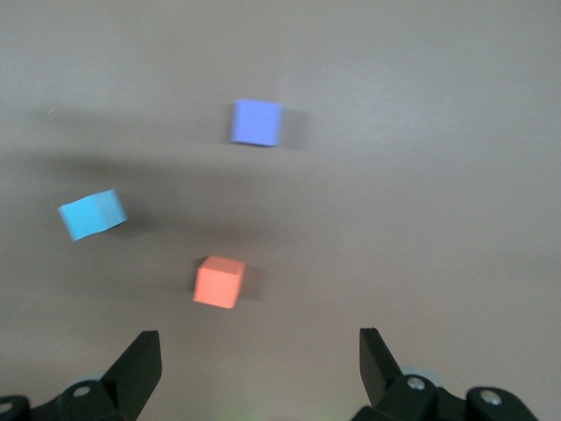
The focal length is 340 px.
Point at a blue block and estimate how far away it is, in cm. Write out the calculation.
Position in the image: (94, 214)
Edges: (86, 196), (99, 232)
Span in the image = sqrt((99 - 86)^2 + (232 - 196)^2) = 38 px
True span: about 5.8 cm
Distance from the camera = focal length * true span / span in the image = 340 * 5.8 / 38 = 51.9 cm
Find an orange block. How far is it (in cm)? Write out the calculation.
Position in the image: (221, 274)
Edges: (213, 304), (223, 258)
Span in the image = sqrt((223 - 213)^2 + (304 - 258)^2) = 47 px
True span: about 7.8 cm
Distance from the camera = focal length * true span / span in the image = 340 * 7.8 / 47 = 56.4 cm
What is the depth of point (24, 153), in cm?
58.1
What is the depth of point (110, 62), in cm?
53.9
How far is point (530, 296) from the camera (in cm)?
57.2
